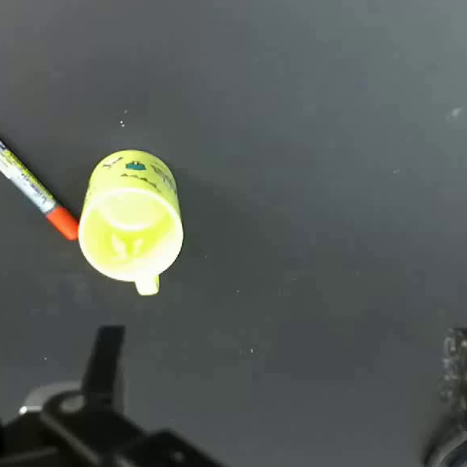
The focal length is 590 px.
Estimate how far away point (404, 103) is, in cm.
54.0
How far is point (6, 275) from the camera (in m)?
0.614
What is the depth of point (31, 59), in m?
0.505
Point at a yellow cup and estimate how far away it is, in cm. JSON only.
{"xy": [130, 223], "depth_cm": 56.4}
